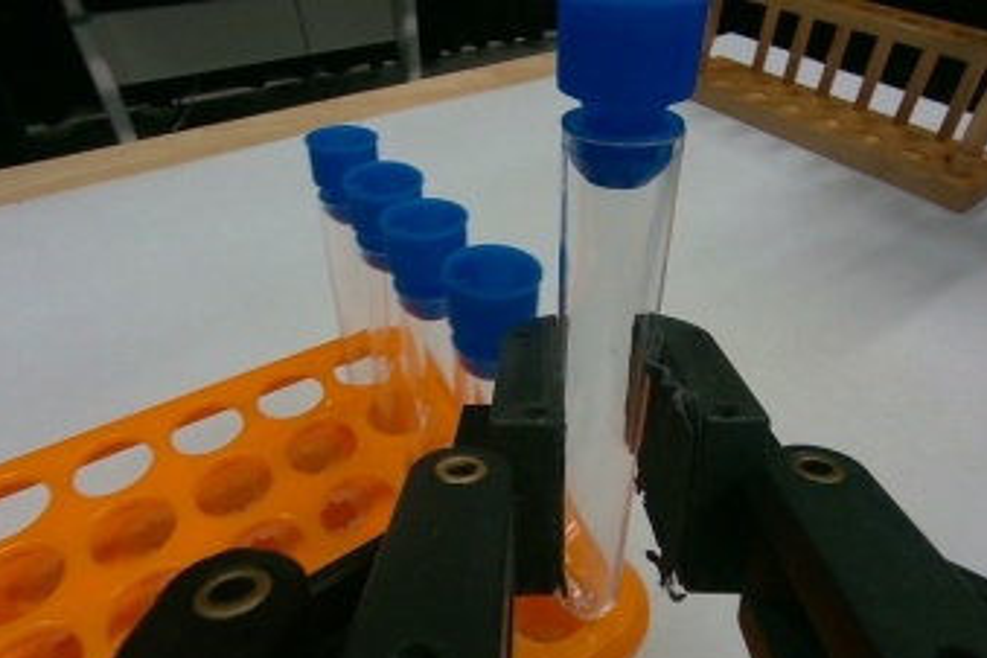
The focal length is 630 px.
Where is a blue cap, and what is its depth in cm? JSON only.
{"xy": [493, 272], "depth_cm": 10.5}
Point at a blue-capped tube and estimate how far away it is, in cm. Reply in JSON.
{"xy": [630, 39], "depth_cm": 5.6}
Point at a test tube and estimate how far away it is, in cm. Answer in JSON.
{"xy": [342, 147], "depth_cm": 14.4}
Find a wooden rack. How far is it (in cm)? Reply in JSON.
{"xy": [947, 167], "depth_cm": 38.6}
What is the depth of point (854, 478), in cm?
7.0
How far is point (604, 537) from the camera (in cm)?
9.4
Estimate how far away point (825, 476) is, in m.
0.072
